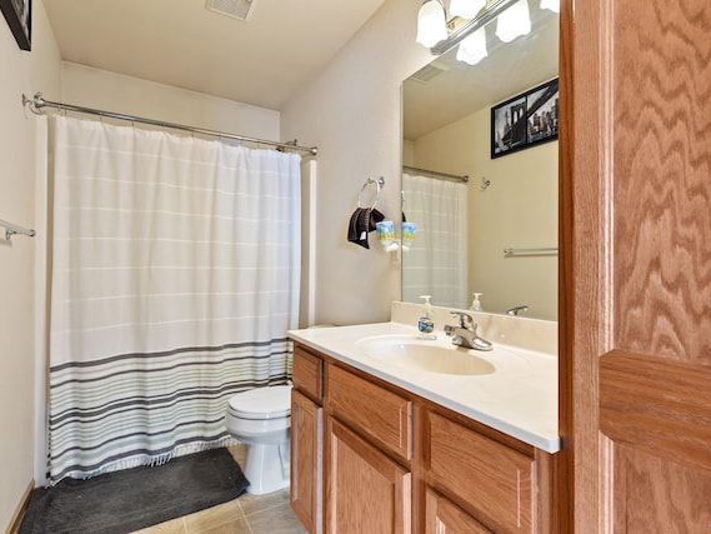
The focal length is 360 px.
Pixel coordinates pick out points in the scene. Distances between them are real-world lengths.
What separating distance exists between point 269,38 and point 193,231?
4.02ft

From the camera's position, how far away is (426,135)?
1.65 meters

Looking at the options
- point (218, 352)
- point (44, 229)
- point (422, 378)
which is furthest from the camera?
point (218, 352)

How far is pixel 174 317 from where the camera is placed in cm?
215

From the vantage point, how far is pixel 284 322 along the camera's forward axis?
251cm

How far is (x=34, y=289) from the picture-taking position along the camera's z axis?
180 cm

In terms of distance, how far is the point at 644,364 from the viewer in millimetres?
485

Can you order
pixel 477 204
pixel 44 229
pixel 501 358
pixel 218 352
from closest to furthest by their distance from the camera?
pixel 501 358 < pixel 477 204 < pixel 44 229 < pixel 218 352

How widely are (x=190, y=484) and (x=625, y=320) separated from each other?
6.96 feet

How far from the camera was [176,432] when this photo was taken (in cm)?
217

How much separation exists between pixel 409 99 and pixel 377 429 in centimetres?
143

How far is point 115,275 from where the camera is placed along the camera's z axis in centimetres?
200

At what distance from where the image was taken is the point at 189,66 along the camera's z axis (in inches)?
93.0

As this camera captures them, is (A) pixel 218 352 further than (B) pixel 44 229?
Yes

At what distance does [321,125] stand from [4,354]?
2007 millimetres

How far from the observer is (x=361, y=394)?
3.56ft

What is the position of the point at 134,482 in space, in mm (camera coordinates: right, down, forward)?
(-1169, 1134, 1884)

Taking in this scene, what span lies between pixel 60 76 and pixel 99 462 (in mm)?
2328

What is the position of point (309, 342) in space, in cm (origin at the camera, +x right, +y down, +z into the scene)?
(-18, 28, 137)

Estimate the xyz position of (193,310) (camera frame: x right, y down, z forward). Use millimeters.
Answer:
(-1004, 270, 2215)

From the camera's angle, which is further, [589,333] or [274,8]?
[274,8]

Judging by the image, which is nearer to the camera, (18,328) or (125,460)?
(18,328)

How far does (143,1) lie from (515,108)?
6.13ft
